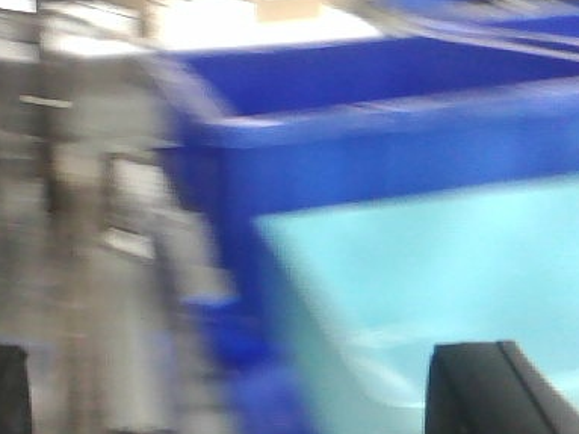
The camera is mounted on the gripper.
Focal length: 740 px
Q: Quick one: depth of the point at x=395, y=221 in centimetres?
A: 53.1
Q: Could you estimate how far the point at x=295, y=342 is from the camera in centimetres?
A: 47.4
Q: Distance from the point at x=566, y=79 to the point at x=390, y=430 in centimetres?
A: 51.4
